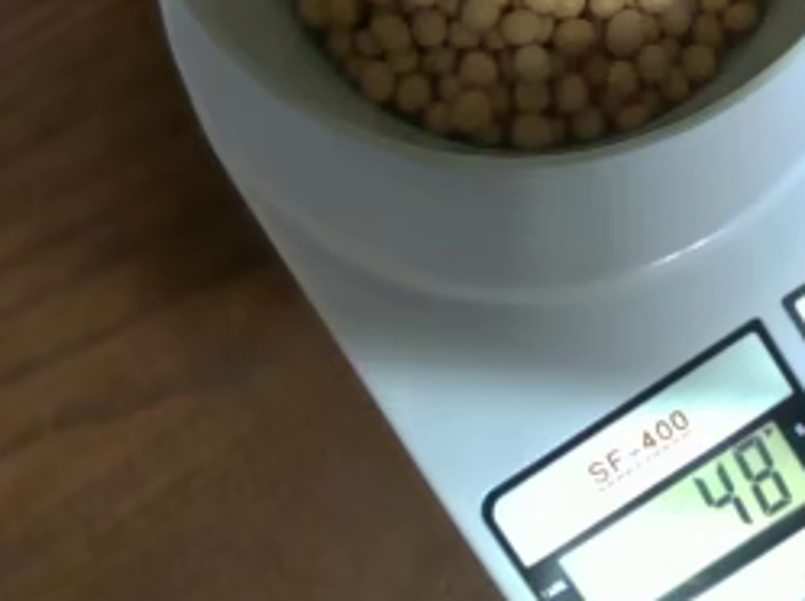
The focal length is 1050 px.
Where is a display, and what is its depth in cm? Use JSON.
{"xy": [748, 486], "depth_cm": 21.2}
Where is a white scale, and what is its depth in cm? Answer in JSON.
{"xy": [725, 424], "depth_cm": 21.1}
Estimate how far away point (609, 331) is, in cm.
20.9
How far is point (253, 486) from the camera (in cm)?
23.6
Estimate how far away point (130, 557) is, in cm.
23.7
